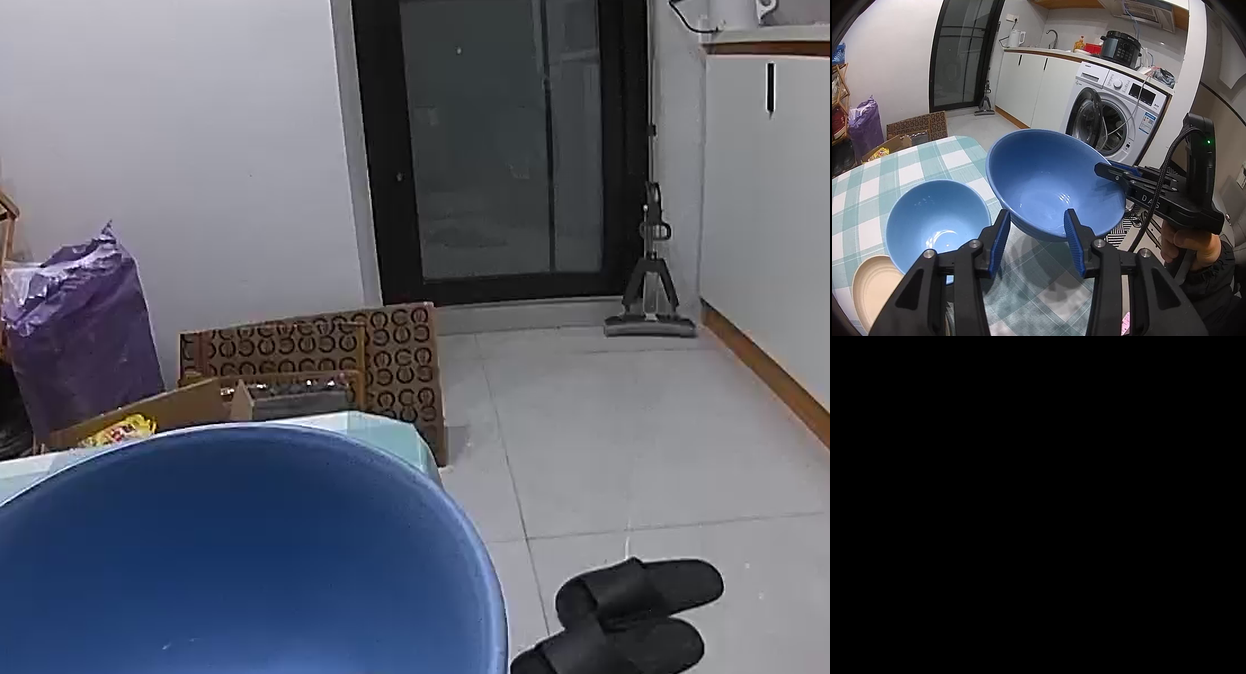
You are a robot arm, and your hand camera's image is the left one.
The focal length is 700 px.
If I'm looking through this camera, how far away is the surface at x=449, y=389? 168.6 centimeters
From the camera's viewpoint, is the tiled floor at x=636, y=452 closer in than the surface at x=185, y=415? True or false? false
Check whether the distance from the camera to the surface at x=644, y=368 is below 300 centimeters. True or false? true
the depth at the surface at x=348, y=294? 132.5 centimeters
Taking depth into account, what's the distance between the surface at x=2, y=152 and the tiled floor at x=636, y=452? 141.7 centimeters
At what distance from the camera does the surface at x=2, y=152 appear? 115.9 centimeters
